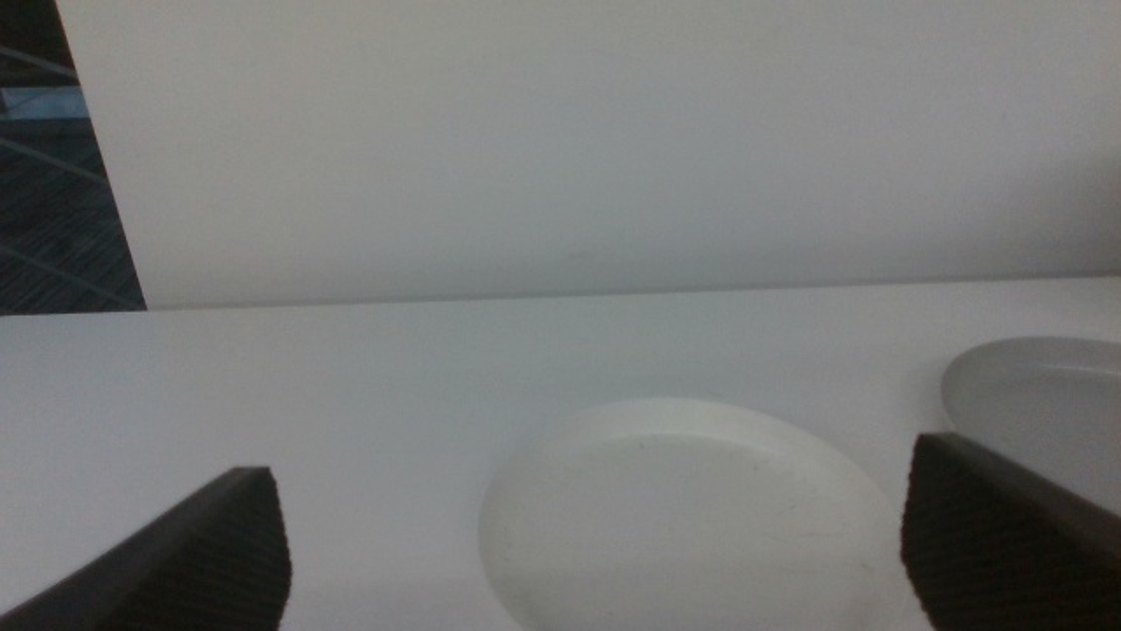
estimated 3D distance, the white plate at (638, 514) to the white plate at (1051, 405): 25.6 cm.
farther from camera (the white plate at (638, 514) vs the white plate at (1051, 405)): The white plate at (1051, 405).
